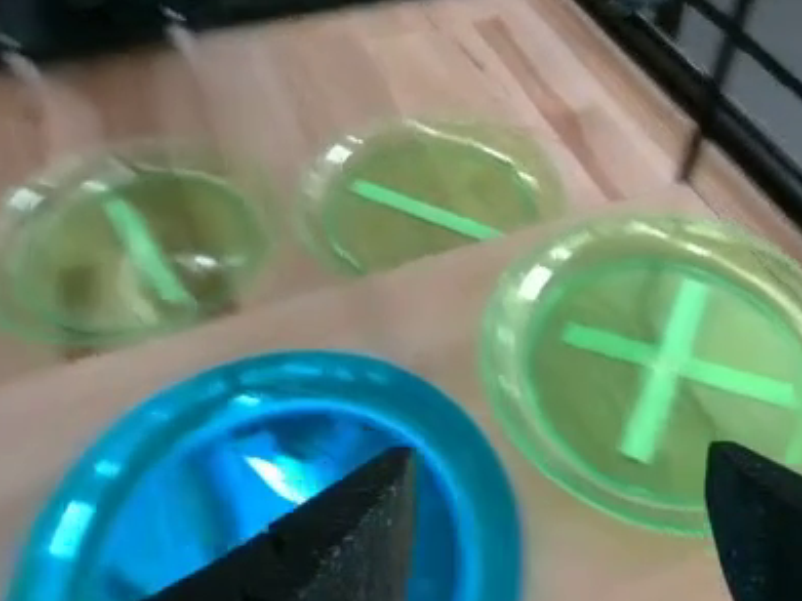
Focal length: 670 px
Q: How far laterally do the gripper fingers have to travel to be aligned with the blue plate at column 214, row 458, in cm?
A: left 11.9 centimetres
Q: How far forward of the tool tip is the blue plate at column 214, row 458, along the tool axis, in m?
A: 0.124 metres
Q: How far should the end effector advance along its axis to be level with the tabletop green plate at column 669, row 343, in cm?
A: 17.9 centimetres
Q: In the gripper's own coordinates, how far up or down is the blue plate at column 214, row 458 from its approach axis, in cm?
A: down 6.7 centimetres
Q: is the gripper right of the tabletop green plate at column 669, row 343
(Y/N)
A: N
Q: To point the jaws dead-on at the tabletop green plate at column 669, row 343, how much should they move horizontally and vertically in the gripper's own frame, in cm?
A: right 6.1 centimetres, down 4.1 centimetres
